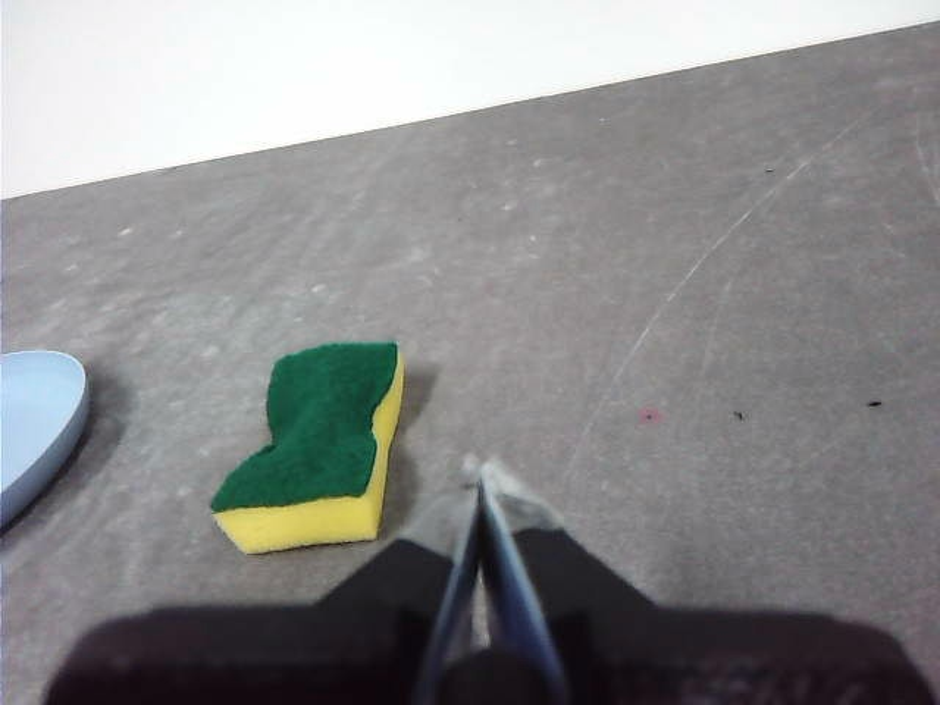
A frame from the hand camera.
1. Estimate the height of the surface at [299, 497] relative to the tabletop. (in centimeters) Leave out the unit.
3.1
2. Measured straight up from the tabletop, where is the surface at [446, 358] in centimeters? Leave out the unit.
0.0
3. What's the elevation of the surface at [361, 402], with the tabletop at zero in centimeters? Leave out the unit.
2.8
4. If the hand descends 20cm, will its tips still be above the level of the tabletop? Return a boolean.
false
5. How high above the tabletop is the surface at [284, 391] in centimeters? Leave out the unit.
3.5
